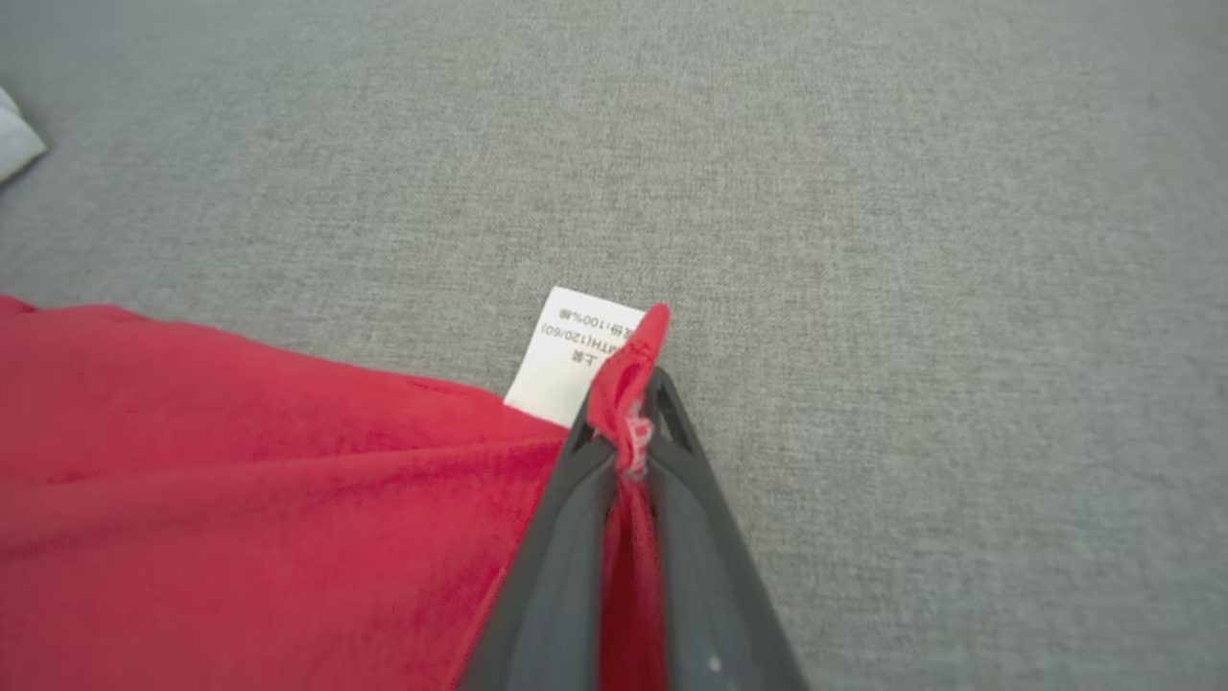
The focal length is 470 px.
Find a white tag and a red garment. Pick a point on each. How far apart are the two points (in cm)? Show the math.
White tag: at (586, 324), depth ~ 11.2 cm
Red garment: at (266, 497), depth ~ 9.3 cm
Difference in the image plane ~ 7.2 cm
Depth difference = 11.2 - 9.3 = 1.9 cm
Straight-line distance = sqrt(difference in the image plane**2 + depth difference**2) = sqrt(7.2**2 + 1.9**2) = 7.4 cm
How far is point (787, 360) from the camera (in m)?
0.106
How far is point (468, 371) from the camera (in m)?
0.108
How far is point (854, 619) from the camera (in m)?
0.085
